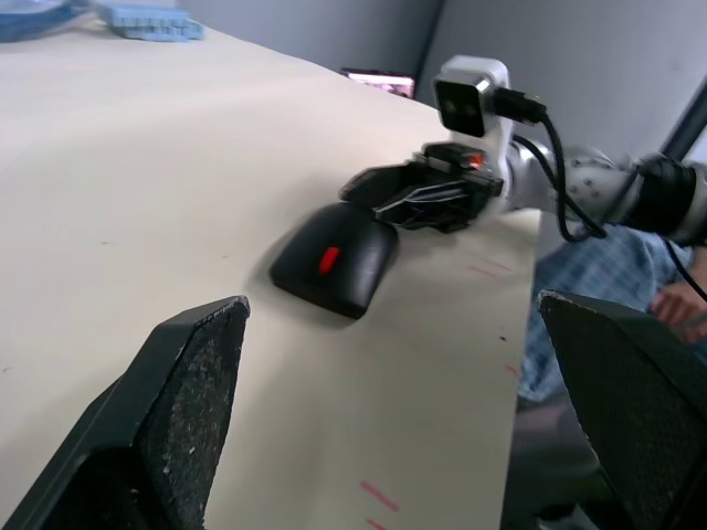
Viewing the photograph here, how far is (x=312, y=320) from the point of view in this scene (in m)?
0.23

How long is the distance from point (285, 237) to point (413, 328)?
0.346 feet

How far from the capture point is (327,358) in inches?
8.12

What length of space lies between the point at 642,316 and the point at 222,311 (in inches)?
3.12

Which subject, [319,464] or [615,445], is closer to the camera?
[615,445]

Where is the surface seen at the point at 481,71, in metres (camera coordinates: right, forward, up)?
(0.077, 0.274, 0.120)

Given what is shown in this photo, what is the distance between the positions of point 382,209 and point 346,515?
17.5 centimetres

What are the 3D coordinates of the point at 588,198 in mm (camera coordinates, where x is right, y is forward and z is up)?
(179, 339, 48)

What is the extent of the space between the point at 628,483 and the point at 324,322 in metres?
0.17

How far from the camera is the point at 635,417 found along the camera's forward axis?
0.229ft

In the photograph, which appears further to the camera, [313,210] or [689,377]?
[313,210]

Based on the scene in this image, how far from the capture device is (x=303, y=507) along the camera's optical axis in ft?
0.48

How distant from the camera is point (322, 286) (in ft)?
0.76

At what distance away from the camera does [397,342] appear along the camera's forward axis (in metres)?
0.23

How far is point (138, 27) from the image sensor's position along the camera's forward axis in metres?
0.64

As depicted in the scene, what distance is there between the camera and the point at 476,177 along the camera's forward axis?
298 millimetres

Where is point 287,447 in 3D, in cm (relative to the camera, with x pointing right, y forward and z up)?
(-2.7, 16.2, -7.1)

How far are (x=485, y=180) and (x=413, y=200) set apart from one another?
57 millimetres

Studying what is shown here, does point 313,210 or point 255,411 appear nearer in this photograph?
point 255,411

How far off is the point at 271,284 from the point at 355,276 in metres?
0.05

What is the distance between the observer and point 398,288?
26.9 centimetres

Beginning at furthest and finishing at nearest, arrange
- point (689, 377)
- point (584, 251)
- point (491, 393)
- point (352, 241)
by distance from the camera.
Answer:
point (584, 251), point (352, 241), point (491, 393), point (689, 377)

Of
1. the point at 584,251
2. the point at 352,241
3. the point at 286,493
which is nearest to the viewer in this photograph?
the point at 286,493
